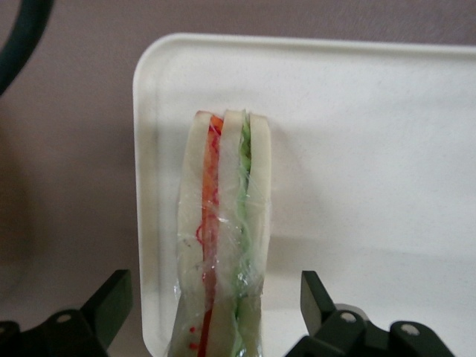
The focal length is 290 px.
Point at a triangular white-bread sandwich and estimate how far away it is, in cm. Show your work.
Location: (223, 238)
Opposite edges: (177, 231), (269, 237)
Size in pixels = √((269 - 177)² + (237 - 231)²) = 92 px
Actual size ≈ 5.0 cm
Depth = focal length × actual size / size in pixels = 290 × 5.0 / 92 = 15.8 cm
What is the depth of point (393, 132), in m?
0.170
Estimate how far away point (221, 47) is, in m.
0.178
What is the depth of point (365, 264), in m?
0.196
